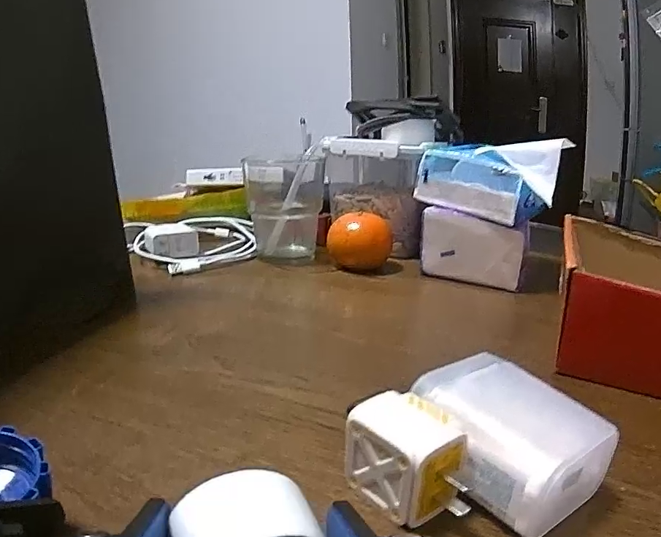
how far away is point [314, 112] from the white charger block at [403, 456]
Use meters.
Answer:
About 2.79 metres.
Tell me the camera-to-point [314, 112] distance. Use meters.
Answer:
About 2.83 metres.
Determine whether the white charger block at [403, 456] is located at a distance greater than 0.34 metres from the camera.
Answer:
Nope.
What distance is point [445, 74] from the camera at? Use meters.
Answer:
About 4.40 metres.
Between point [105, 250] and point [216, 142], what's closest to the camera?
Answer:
Point [105, 250].
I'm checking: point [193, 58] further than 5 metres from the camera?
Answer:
Nope.
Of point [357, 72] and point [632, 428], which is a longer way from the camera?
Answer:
Point [357, 72].
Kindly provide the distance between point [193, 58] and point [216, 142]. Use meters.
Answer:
About 0.54 metres.
